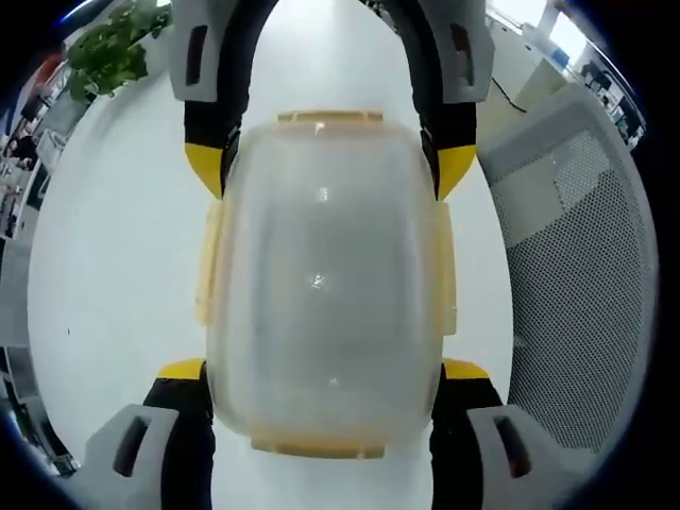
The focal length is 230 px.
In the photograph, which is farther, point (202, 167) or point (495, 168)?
point (495, 168)

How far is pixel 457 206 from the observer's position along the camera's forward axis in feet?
0.581

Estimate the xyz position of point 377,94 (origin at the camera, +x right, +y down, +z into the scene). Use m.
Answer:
(0.054, -0.196, 0.213)

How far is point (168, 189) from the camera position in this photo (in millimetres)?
190

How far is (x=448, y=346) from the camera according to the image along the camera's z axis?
15.0 centimetres

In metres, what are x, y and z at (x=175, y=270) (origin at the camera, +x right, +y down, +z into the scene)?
(-0.143, 0.012, 0.169)

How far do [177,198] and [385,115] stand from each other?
23.6cm

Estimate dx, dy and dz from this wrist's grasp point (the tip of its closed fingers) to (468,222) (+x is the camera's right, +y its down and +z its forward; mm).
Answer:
(123, -82, 49)

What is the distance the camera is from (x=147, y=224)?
18.2 cm

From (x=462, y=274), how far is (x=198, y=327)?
0.224m

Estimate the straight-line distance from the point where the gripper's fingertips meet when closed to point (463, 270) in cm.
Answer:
12.4

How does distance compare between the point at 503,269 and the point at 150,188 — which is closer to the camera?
the point at 503,269

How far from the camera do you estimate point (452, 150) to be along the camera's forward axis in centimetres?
8.7

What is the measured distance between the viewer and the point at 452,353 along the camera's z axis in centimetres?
14.9

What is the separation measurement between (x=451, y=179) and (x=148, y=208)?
28.4 centimetres

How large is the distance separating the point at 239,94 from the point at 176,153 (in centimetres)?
19.8

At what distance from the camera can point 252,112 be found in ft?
0.688

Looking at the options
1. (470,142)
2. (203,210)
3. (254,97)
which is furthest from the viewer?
(254,97)

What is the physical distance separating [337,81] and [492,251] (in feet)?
0.864

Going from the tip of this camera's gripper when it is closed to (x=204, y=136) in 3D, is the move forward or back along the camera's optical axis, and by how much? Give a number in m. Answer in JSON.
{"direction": "back", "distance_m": 0.040}

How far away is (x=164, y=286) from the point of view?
166 millimetres

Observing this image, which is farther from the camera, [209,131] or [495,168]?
[495,168]

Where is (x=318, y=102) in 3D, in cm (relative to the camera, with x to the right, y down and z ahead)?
(-1.7, -17.4, 20.9)

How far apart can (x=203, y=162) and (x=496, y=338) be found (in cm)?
24.8

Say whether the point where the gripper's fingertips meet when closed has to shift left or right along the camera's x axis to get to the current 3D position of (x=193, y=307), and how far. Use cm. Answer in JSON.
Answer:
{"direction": "left", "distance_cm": 11.5}

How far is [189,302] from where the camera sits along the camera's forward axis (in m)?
0.163

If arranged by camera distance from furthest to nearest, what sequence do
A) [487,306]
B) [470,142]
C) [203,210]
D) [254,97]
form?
[254,97], [203,210], [487,306], [470,142]
